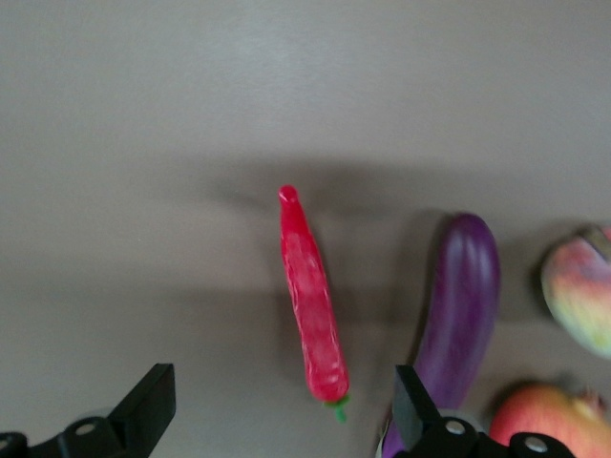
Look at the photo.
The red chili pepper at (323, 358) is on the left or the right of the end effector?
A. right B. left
A
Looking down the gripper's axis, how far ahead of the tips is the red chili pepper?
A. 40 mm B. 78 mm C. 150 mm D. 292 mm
B
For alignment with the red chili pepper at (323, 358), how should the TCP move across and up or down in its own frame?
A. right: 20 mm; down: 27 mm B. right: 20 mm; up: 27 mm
A
